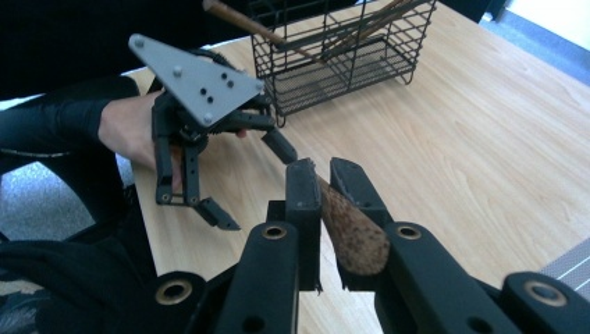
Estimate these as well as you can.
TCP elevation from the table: 186 mm.
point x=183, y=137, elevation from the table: 98 mm.
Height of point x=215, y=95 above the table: 142 mm.
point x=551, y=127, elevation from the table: 0 mm.
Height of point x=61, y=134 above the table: 72 mm.
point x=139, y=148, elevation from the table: 78 mm.
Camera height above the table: 281 mm.
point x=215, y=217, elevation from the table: 50 mm.
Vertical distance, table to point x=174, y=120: 112 mm.
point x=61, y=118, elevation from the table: 84 mm.
